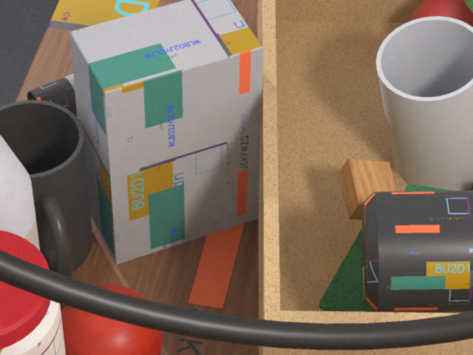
> Distance of the surface at (117, 41) from the lens?
1: 483mm
2: 915mm
2: 915mm
> Distance of the mug at pixel (58, 188) from the lens?
1: 930mm
2: 1735mm
3: 3238mm
1: 930mm
> Distance of the block at pixel (363, 183) from the lens?
1: 2769mm
2: 961mm
3: 1631mm
4: 566mm
2: 961mm
> Distance of the box at pixel (169, 123) from the lens?
1: 924mm
2: 452mm
1: 924mm
> Distance of the surface at (204, 268) from the lens?
1: 527mm
2: 996mm
2: 996mm
> Distance of the surface at (290, 113) from the lens?
1: 2145mm
2: 556mm
3: 4212mm
4: 1092mm
4: 1092mm
> I'd like the distance from the camera to the surface at (264, 257).
1: 842mm
2: 1658mm
1: 842mm
> Is the surface at (8, 15) located more distant from the camera compared to the surface at (438, 151)?
1: Yes
2: No
1: Yes
